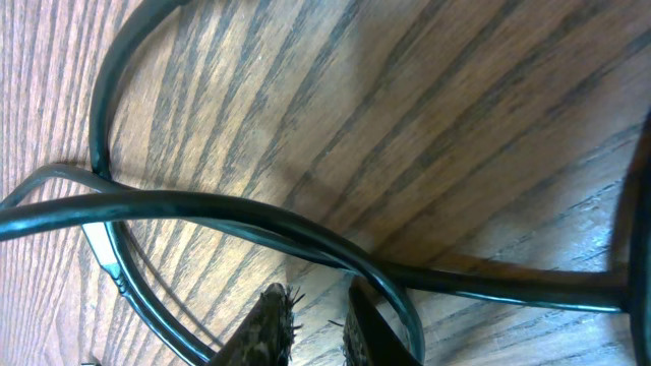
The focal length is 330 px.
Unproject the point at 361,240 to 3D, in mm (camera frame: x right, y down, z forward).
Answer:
(10, 15, 85)

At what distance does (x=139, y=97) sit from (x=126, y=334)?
0.473 ft

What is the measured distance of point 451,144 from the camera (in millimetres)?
66

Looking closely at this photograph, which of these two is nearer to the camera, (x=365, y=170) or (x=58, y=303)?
(x=365, y=170)

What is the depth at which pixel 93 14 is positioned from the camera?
87 millimetres

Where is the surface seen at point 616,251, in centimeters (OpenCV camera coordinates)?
(5.7, 1.4, 6.3)

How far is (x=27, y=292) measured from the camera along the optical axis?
20.6cm

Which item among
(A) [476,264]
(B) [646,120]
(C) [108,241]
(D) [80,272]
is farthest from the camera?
(D) [80,272]

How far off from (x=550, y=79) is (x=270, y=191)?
67mm

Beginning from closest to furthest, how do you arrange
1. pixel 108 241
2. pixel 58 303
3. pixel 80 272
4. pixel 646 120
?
pixel 646 120 < pixel 108 241 < pixel 80 272 < pixel 58 303

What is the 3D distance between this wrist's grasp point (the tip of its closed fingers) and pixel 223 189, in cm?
4.4

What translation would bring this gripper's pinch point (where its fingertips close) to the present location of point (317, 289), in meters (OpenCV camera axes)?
(-0.001, -0.002, 0.006)

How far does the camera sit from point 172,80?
0.087 meters

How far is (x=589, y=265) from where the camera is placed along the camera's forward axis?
0.217ft

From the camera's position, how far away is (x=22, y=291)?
0.210m

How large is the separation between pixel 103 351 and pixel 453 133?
24.0cm

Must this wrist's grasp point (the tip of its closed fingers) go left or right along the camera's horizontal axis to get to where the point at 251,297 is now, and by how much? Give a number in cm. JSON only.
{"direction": "left", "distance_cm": 2.5}

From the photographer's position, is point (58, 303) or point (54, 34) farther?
point (58, 303)

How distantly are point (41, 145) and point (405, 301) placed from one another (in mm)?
142

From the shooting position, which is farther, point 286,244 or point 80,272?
point 80,272

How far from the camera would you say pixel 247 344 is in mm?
61

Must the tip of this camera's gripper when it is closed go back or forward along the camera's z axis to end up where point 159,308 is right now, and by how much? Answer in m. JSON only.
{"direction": "forward", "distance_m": 0.045}

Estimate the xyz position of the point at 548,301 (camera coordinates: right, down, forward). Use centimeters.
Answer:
(4.9, 2.6, 7.1)

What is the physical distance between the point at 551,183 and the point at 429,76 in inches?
1.21

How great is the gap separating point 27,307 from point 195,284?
7.22 inches

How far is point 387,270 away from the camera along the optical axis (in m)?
0.084

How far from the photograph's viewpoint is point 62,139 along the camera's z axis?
0.118m
